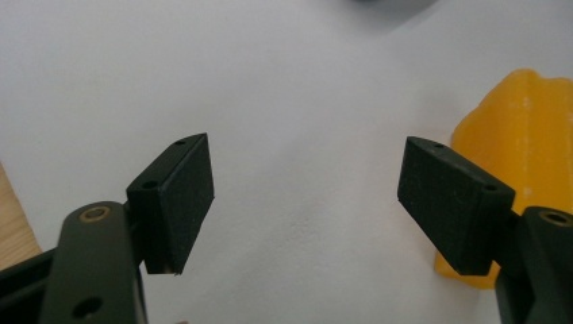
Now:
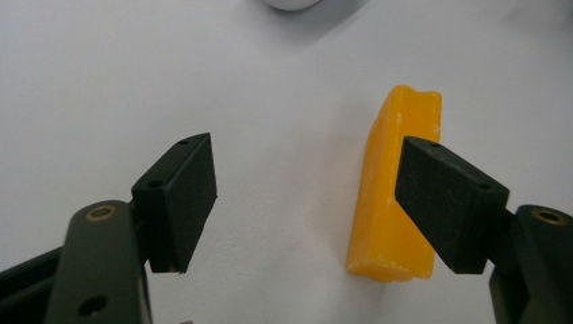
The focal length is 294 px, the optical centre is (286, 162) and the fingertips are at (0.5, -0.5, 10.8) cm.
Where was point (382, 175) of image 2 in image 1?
[505, 164]
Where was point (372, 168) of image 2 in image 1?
[479, 158]
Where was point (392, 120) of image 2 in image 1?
[516, 105]
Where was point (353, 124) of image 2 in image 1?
[436, 116]
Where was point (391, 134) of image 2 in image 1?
[516, 119]
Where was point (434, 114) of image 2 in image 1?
[567, 101]
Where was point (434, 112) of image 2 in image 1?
[566, 100]
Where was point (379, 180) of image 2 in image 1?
[502, 168]
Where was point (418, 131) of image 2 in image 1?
[547, 119]
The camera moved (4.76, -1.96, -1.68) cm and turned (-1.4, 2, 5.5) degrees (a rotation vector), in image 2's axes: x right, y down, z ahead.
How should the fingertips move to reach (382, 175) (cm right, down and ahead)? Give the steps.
In image 1: (505, 164)
Lens distortion: small
Corrected for the turn = (505, 164) rotated by (1.4, -2, -5.5) degrees = (489, 137)
Shift in x = 489 - 382 = 107 px
Pixels from centre = 489 - 286 = 203 px
Depth = (focal length * move right - pixels from centre * move ahead) / shift = (294 * 4.76 - 203 * (-1.68)) / 107 = (1399.44 - (-341.04)) / 107 = 1740.48 / 107 = 16.3 cm
Right of the camera = (x - centre x) * depth / focal length = (382 - 286) * 16.3 / 294 = 5.3 cm
Down from the camera = (y - centre y) * depth / focal length = (175 - 162) * 16.3 / 294 = 0.7 cm
Offset = (right, down, depth) - fingertips = (5.3, 0.7, 16.3) - (0.5, -0.5, 10.8) = (4.8, 1.2, 5.5) cm
Between the fingers? no
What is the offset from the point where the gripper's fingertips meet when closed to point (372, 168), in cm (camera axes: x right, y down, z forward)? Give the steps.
In image 1: (479, 158)
Lens distortion: small
Corrected for the turn = (479, 158) rotated by (1.4, -2, -5.5) degrees = (463, 133)
Shift in x = 463 - 372 = 91 px
Pixels from centre = 463 - 286 = 177 px
Depth = (focal length * move right - pixels from centre * move ahead) / shift = (294 * 4.76 - 177 * (-1.68)) / 91 = (1399.44 - (-297.36)) / 91 = 1696.8 / 91 = 18.6 cm
Right of the camera = (x - centre x) * depth / focal length = (372 - 286) * 18.6 / 294 = 5.4 cm
Down from the camera = (y - centre y) * depth / focal length = (168 - 162) * 18.6 / 294 = 0.4 cm
Offset = (right, down, depth) - fingertips = (5.4, 0.4, 18.6) - (0.5, -0.5, 10.8) = (4.9, 0.9, 7.8) cm
Between the fingers? no
